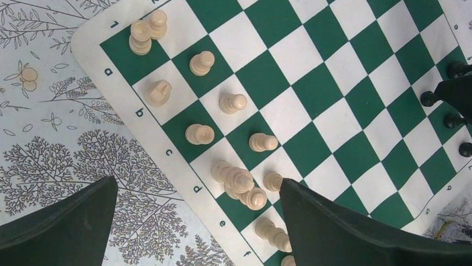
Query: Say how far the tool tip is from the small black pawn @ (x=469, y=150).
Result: 318 mm
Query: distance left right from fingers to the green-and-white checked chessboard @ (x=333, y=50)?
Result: 118 mm to the right
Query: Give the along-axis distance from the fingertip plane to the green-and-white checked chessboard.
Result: 150 mm
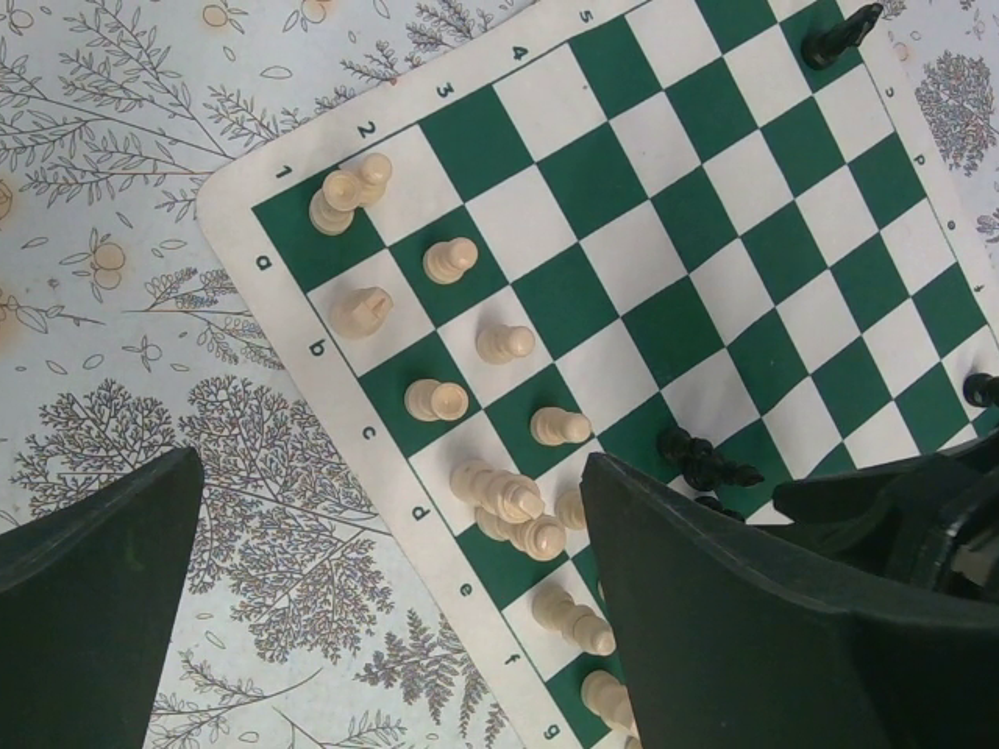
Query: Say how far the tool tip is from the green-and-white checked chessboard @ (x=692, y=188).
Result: 222 mm
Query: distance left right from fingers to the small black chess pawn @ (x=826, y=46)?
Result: 196 mm to the right
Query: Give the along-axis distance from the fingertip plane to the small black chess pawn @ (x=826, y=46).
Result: 234 mm
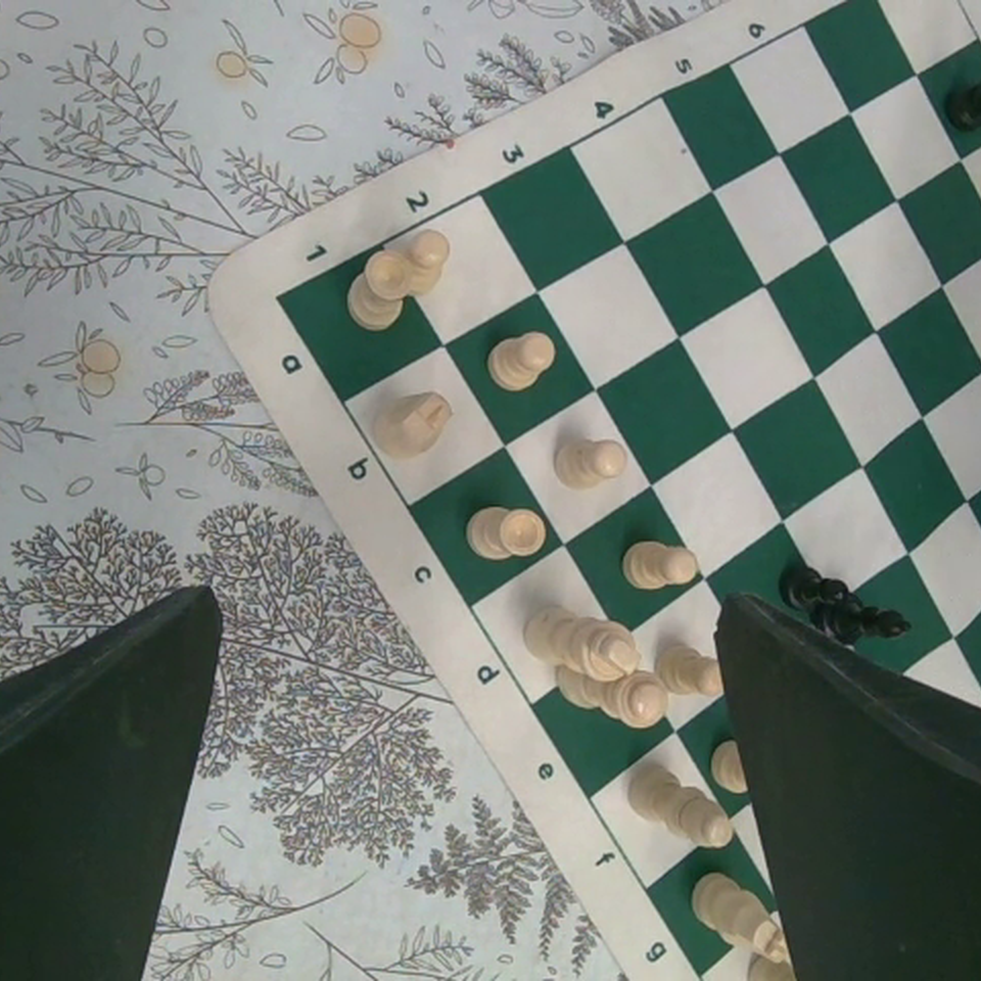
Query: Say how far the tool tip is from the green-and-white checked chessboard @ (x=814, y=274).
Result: 230 mm
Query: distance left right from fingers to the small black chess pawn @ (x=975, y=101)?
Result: 188 mm to the right
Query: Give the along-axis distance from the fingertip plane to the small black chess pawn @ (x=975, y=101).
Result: 247 mm
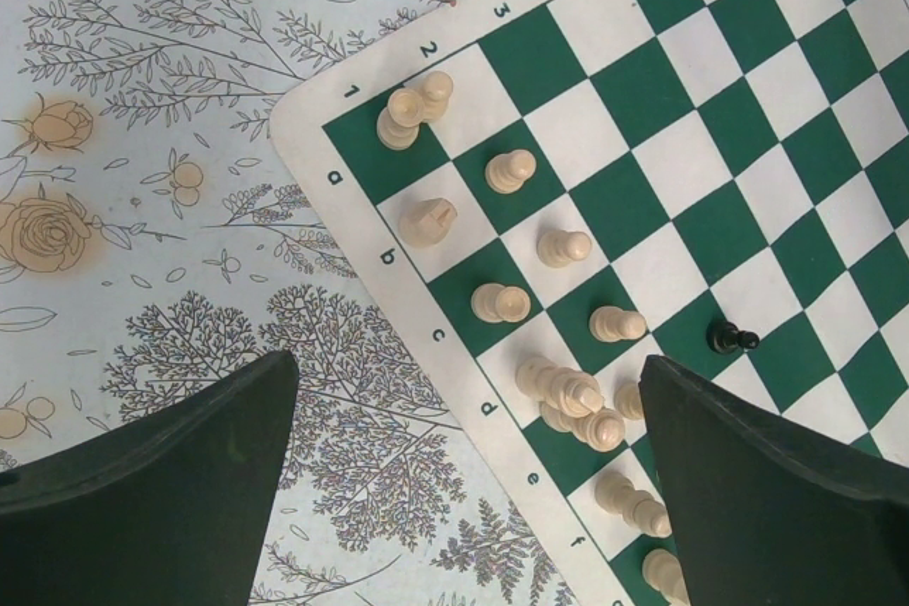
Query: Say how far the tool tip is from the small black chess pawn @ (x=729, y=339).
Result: 174 mm
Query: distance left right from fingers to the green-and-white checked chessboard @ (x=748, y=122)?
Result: 130 mm to the right
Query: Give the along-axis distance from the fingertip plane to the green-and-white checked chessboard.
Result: 166 mm
